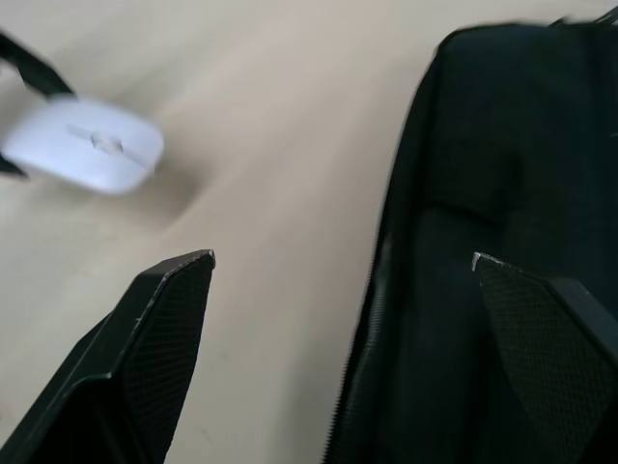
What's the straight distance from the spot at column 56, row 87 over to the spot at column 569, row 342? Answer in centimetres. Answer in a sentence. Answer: The estimated distance from the spot at column 569, row 342 to the spot at column 56, row 87 is 33.3 centimeters.
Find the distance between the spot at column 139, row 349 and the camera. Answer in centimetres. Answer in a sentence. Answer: The range from the camera to the spot at column 139, row 349 is 6.1 centimeters.
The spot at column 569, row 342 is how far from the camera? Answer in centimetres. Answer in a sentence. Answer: The range from the camera to the spot at column 569, row 342 is 6.6 centimeters.
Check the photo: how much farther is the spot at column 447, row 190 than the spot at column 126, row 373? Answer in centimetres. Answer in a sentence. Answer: How much farther the spot at column 447, row 190 is than the spot at column 126, row 373 from the camera: 13.1 centimeters.
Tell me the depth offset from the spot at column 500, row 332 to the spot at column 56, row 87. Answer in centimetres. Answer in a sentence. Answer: Behind the spot at column 500, row 332, at a greater camera distance, sits the spot at column 56, row 87, by 18.3 centimeters.
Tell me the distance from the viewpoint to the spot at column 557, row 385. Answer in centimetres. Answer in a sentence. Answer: The z-distance from the camera to the spot at column 557, row 385 is 6.9 centimeters.
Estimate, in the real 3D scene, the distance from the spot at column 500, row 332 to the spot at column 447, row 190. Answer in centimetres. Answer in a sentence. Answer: The estimated distance from the spot at column 447, row 190 to the spot at column 500, row 332 is 11.0 centimeters.
